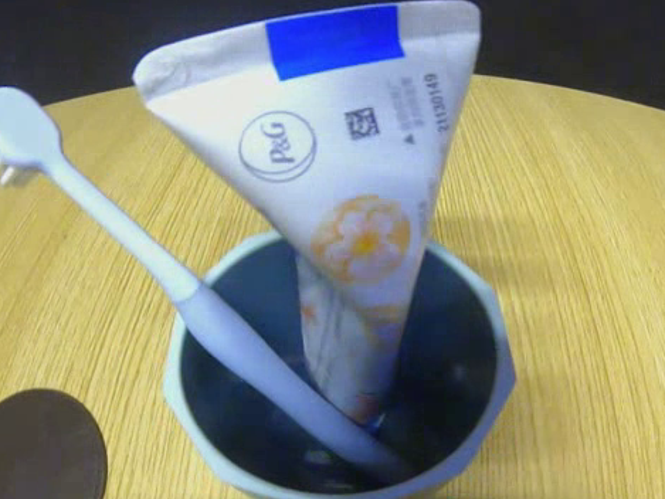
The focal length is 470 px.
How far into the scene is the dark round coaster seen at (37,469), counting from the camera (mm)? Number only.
155
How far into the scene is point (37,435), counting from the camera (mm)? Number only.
167
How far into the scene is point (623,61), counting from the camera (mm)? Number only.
355
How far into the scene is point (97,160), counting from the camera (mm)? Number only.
343
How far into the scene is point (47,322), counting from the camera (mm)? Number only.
210
